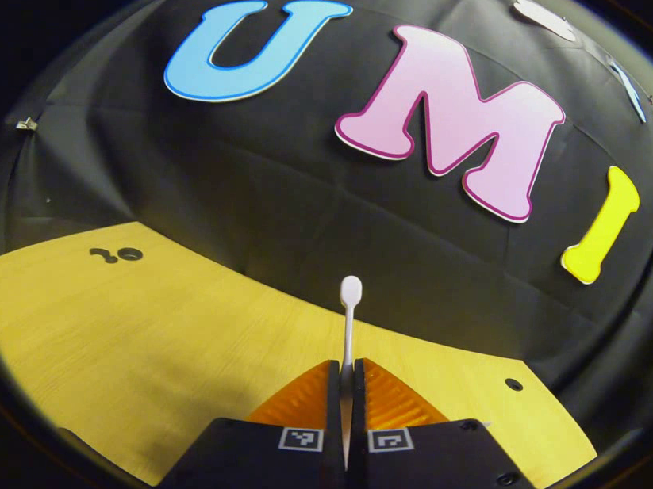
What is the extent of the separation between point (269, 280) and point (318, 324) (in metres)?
0.13

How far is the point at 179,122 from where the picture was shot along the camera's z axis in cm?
34.1

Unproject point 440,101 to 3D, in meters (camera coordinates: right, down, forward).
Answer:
(0.165, -0.248, 0.296)

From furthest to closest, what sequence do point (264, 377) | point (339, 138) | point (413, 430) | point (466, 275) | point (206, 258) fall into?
point (206, 258) → point (466, 275) → point (339, 138) → point (264, 377) → point (413, 430)

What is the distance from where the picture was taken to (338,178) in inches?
14.25

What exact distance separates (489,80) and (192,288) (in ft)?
2.08

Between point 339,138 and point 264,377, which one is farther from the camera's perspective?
point 339,138

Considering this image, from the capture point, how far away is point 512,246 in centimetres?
36.4

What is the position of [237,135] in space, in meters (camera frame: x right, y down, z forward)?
(-0.142, -0.194, 0.348)

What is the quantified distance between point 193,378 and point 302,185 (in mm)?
328

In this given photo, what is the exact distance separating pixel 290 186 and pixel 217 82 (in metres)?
0.25

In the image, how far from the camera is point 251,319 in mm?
369

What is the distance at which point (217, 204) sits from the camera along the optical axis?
397 millimetres

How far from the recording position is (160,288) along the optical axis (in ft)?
1.12

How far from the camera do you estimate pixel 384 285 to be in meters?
0.42

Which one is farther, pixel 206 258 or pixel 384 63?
pixel 206 258

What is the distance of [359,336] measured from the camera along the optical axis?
42.4 centimetres
